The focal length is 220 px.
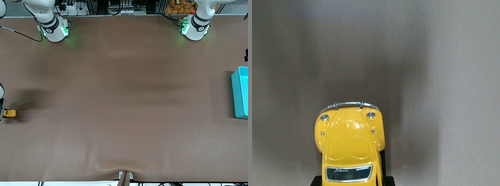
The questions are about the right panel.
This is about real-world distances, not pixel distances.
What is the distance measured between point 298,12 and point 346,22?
0.03 meters

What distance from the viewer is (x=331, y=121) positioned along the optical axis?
0.13 meters

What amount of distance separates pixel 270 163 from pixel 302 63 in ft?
0.27

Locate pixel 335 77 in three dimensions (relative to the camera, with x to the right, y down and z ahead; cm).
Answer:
(-2.9, -1.1, 15.3)

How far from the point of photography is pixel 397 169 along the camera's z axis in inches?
6.28

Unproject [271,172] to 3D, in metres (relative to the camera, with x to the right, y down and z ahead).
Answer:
(-0.081, 0.062, 0.160)

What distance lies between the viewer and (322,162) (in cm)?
12.5

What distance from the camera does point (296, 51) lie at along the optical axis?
5.97 inches

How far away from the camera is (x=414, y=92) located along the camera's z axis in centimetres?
15.4

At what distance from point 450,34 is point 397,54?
3.8cm

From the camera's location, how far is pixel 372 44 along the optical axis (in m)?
0.15

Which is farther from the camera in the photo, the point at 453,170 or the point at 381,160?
the point at 453,170

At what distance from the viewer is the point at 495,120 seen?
0.15m

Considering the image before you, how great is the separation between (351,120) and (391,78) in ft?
0.14

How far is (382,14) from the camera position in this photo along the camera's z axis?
0.15 metres

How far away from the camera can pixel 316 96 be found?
15.5 cm

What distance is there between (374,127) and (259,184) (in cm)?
10.7

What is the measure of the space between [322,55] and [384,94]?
51 millimetres

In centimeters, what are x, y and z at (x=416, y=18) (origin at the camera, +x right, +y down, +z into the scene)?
(2.7, -5.0, 14.9)
